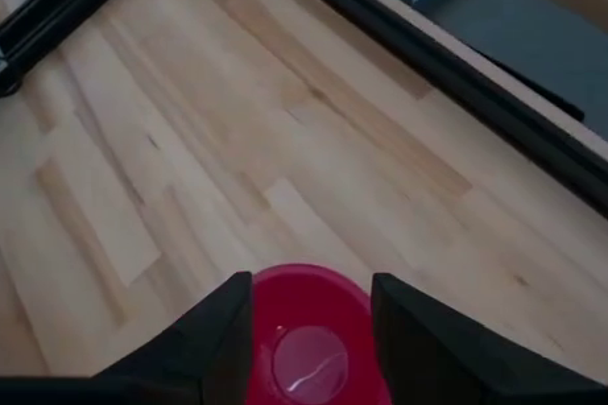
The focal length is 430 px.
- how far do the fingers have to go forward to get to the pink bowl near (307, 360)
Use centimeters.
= 13.6
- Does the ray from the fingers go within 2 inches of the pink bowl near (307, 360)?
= No
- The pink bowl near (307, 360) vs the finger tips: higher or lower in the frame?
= Lower
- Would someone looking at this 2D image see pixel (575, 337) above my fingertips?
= No
